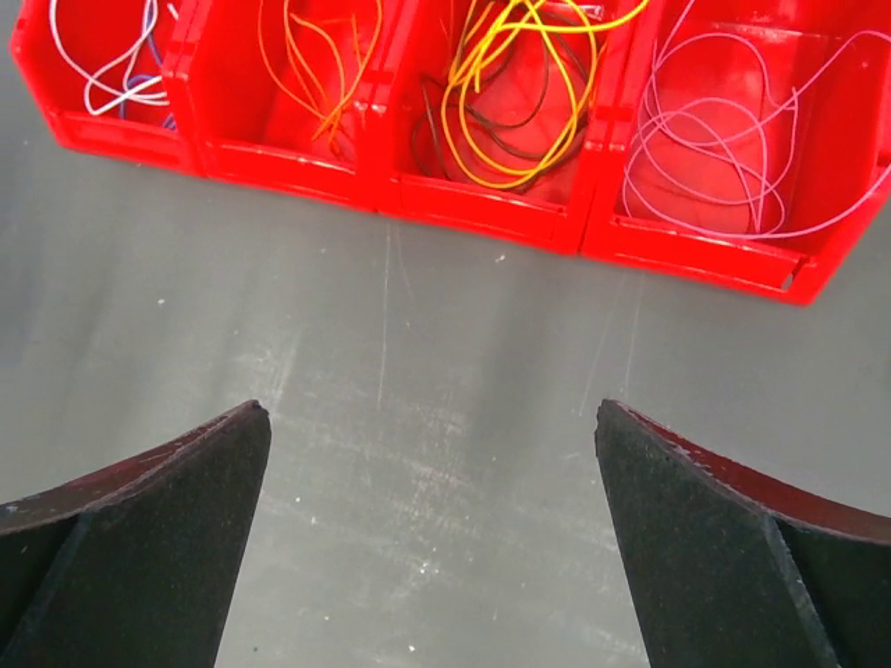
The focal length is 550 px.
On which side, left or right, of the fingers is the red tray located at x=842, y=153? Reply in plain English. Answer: From the hand's current position, the red tray located at x=842, y=153 is to the right.
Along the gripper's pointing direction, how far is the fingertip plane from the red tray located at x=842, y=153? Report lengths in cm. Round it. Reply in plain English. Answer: Counting only the direction the gripper points, the red tray located at x=842, y=153 is ahead of the jaw tips by 16 cm.
